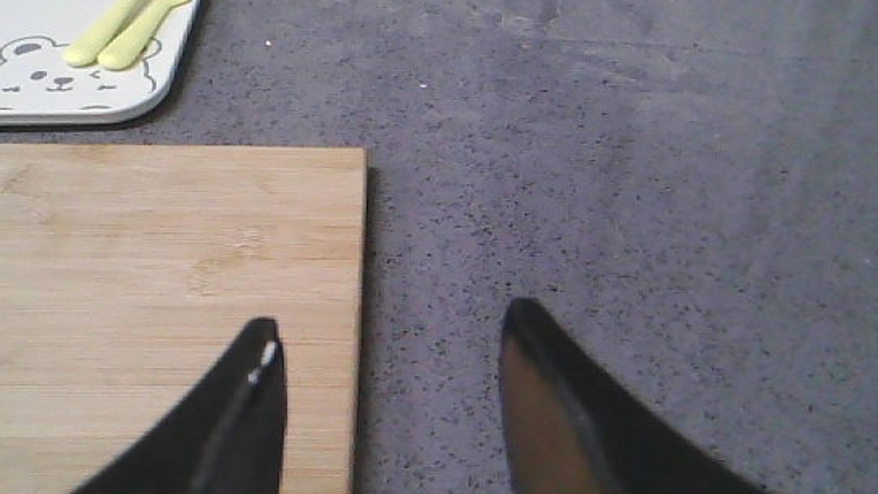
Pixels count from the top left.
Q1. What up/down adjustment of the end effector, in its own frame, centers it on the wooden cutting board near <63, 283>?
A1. down by 4.0 inches

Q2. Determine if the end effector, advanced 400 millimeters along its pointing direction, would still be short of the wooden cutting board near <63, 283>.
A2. no

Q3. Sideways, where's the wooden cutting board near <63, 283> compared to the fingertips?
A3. left by 5.6 inches

